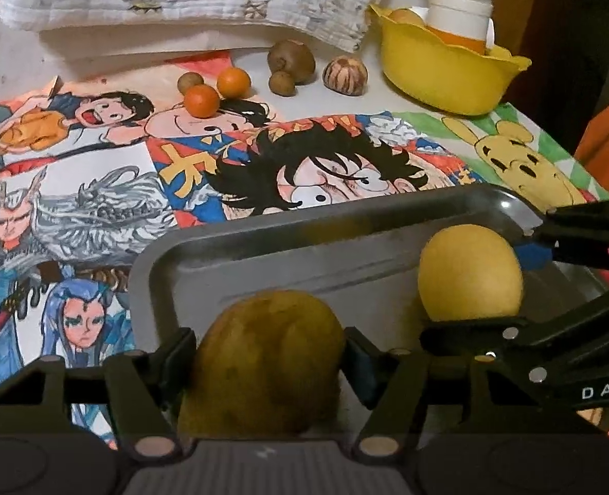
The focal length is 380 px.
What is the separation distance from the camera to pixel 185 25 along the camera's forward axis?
34.3cm

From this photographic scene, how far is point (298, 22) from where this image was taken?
1.301 ft

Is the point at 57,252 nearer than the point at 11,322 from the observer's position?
No

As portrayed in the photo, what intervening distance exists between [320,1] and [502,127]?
0.288 meters

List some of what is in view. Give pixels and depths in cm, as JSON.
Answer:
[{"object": "yellow bowl", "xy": [444, 67], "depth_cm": 38.1}, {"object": "brownish-yellow fruit", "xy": [269, 360], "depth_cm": 11.4}, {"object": "steel tray", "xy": [161, 257], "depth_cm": 19.1}]

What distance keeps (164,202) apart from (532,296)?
259 millimetres

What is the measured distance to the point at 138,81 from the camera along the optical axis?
1.176 ft

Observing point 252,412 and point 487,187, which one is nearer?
point 252,412

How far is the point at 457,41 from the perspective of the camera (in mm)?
385

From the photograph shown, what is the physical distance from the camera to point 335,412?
158 mm

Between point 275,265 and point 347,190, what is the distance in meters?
0.096

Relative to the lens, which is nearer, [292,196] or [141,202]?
[141,202]

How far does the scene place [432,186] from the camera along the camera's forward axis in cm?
31.3

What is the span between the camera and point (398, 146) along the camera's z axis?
352mm

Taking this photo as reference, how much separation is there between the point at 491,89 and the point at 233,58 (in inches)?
12.59

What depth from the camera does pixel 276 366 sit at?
0.113 m

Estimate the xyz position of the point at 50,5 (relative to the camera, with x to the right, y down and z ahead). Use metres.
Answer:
(-0.208, -0.206, 0.219)

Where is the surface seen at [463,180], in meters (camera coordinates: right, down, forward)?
(0.145, -0.059, 0.320)
